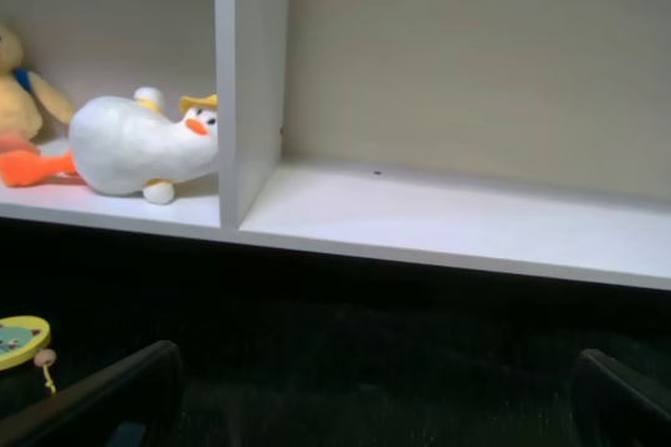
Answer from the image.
Suppose the arm on whichever side of the frame is closer handles the small yellow rattle drum toy at <15, 337>. Is that the left-side arm?
Answer: yes
To avoid crossing, the arm entering from the image's left edge should take which object, the small yellow rattle drum toy at <15, 337> or the white duck plush at <137, 153>?
Answer: the small yellow rattle drum toy
